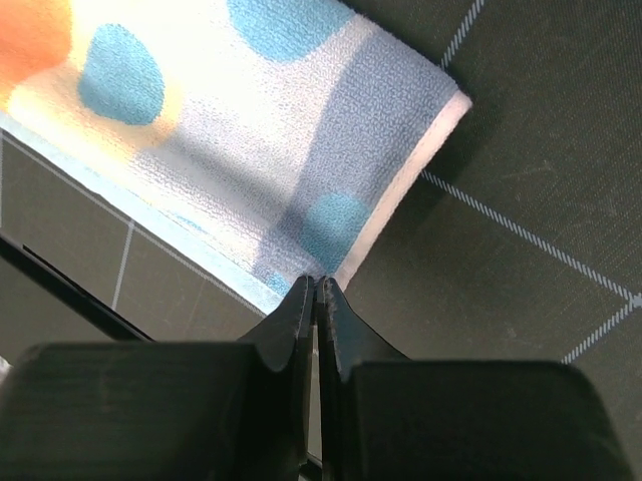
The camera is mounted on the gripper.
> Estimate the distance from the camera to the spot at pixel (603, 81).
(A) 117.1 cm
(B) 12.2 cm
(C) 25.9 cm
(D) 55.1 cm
(B) 12.2 cm
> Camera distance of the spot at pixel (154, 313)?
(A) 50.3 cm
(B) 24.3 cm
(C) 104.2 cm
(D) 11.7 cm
(B) 24.3 cm
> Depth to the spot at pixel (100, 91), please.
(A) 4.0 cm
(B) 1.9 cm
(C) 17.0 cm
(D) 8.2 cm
(C) 17.0 cm
